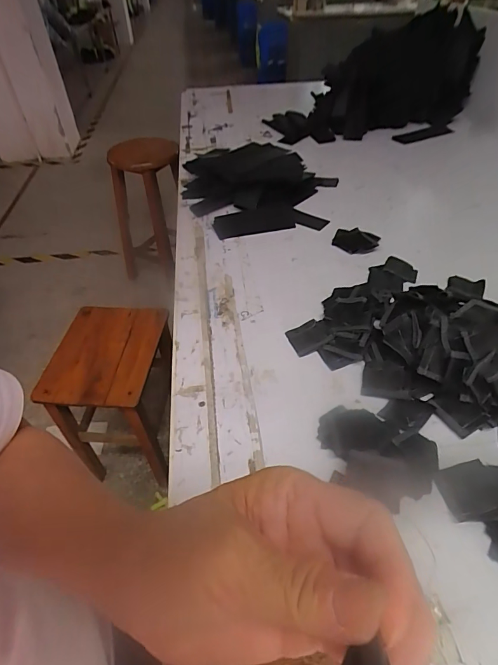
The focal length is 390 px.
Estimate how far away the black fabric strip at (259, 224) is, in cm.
76.6
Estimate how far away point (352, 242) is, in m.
0.692
